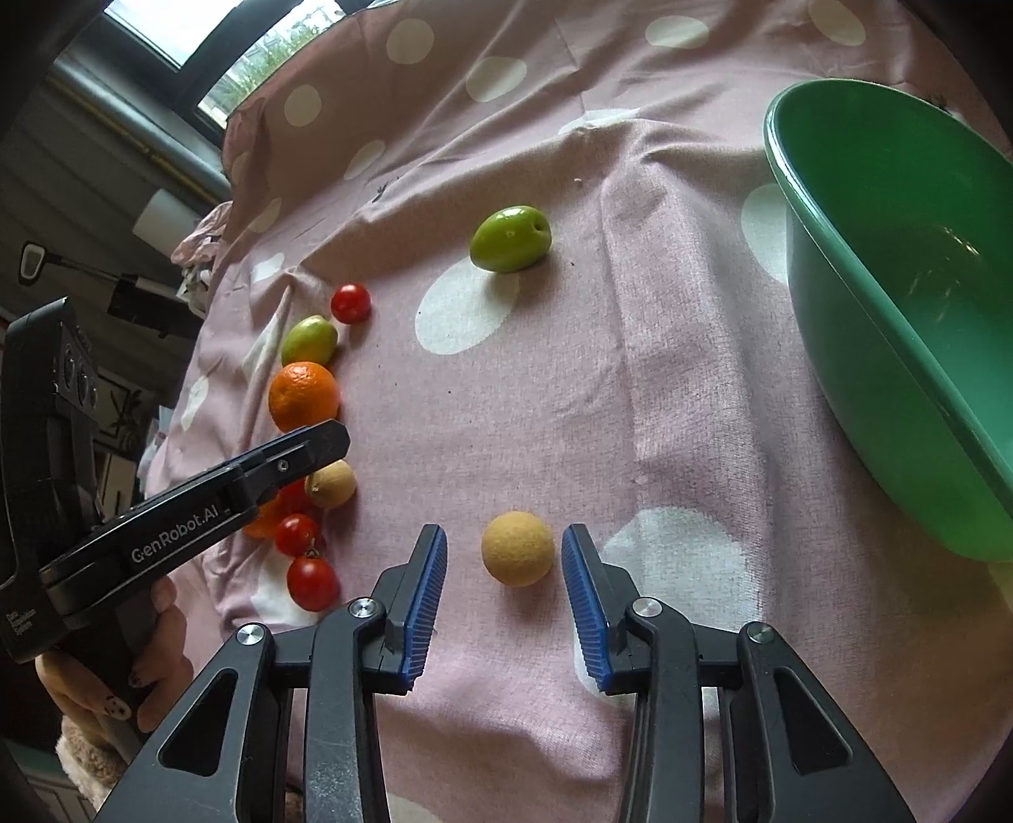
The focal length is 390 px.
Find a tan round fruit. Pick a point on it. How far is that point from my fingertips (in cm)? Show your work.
Where the fingertips would meet: pixel (508, 542), depth ≈ 12.9 cm
Tan round fruit: pixel (518, 549), depth ≈ 12.4 cm
Forward = object depth - fingertip depth = 12.4 - 12.9 = -0.5 cm
Right of the fingertips ≈ 0.3 cm
Down from the fingertips ≈ 0.1 cm
Straight-line distance = √(forward² + right² + down²) = √((-0.5)² + 0.3² + 0.1²) = 0.6 cm
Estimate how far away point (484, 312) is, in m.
0.200
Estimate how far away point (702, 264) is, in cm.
11.7
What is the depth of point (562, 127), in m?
0.232
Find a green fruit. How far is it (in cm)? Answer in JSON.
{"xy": [511, 238], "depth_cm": 17.8}
